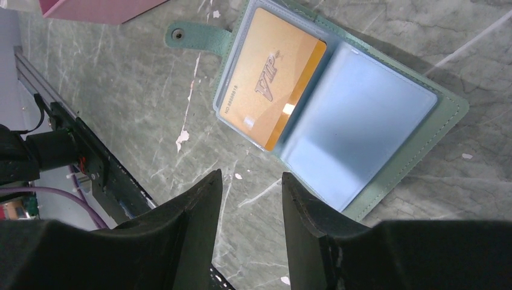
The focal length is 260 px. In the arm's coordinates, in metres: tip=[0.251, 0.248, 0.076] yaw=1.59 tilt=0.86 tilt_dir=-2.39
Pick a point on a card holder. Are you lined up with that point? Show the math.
Card holder: pixel (372, 114)
Where the gripper would land if lowered vertically: (297, 154)
Error right in the picture ≈ 0.048 m
Error up in the picture ≈ 0.033 m
Picture right, in the arm's axes = (cos(yaw), sin(yaw)) = (cos(1.59), sin(1.59)) = (-0.019, 1.000)
Picture up, in the arm's axes = (-sin(yaw), cos(yaw)) = (-1.000, -0.019)
Move = error right × picture right + error up × picture up = 0.048 × (-0.019, 1.000) + 0.033 × (-1.000, -0.019) = (-0.034, 0.047) m
New position = tip + move = (0.251, 0.248) + (-0.034, 0.047) = (0.217, 0.295) m
Distance to move = √((-0.034)² + 0.047²) = 0.058 m
Lined up (within 0.02 m)? 0.058 ≥ 0.02, so no
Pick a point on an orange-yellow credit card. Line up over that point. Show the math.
Orange-yellow credit card: pixel (281, 52)
Where the gripper would land if lowered vertically: (297, 154)
Error right in the picture ≈ -0.010 m
Error up in the picture ≈ 0.069 m
Picture right, in the arm's axes = (cos(yaw), sin(yaw)) = (cos(1.59), sin(1.59)) = (-0.019, 1.000)
Picture up, in the arm's axes = (-sin(yaw), cos(yaw)) = (-1.000, -0.019)
Move = error right × picture right + error up × picture up = -0.010 × (-0.019, 1.000) + 0.069 × (-1.000, -0.019) = (-0.069, -0.011) m
New position = tip + move = (0.251, 0.248) + (-0.069, -0.011) = (0.182, 0.237) m
Distance to move = √((-0.069)² + (-0.011)²) = 0.070 m
Lined up already (within 0.02 m)? 0.070 ≥ 0.02, so no
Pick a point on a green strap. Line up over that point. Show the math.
Green strap: pixel (192, 35)
Where the gripper would land if lowered vertically: (297, 154)
Error right in the picture ≈ -0.095 m
Error up in the picture ≈ 0.086 m
Picture right, in the arm's axes = (cos(yaw), sin(yaw)) = (cos(1.59), sin(1.59)) = (-0.019, 1.000)
Picture up, in the arm's axes = (-sin(yaw), cos(yaw)) = (-1.000, -0.019)
Move = error right × picture right + error up × picture up = -0.095 × (-0.019, 1.000) + 0.086 × (-1.000, -0.019) = (-0.084, -0.097) m
New position = tip + move = (0.251, 0.248) + (-0.084, -0.097) = (0.167, 0.151) m
Distance to move = √((-0.084)² + (-0.097)²) = 0.128 m
Lined up already (within 0.02 m)? 0.128 ≥ 0.02, so no
